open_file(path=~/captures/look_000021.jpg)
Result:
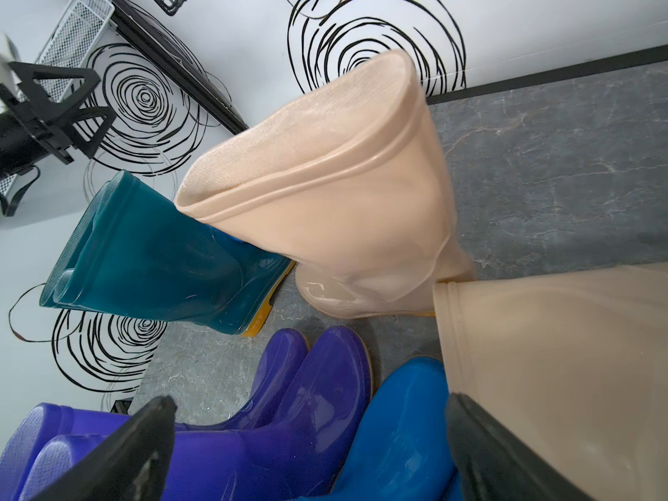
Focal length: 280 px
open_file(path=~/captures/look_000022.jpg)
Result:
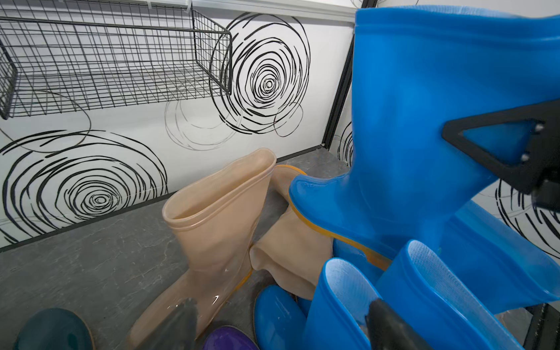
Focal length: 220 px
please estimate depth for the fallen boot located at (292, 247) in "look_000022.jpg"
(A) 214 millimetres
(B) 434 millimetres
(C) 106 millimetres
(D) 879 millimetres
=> B
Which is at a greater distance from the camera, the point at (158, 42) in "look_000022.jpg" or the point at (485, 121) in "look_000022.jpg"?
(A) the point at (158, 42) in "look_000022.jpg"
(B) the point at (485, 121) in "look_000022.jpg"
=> A
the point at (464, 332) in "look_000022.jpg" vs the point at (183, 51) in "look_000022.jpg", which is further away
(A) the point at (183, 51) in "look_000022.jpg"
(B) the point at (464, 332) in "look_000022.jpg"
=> A
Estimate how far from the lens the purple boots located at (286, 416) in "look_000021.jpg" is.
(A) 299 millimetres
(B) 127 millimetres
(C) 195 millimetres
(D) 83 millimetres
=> A
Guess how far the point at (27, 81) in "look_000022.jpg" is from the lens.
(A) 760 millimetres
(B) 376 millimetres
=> B
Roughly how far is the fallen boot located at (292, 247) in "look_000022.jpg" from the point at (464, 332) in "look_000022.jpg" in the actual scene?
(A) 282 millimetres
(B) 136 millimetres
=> A
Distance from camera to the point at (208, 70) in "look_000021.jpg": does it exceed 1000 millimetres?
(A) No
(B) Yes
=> A
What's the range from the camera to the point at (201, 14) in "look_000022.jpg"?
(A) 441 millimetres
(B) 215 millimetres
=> A
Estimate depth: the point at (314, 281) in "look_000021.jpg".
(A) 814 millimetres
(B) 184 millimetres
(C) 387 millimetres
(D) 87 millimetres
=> C
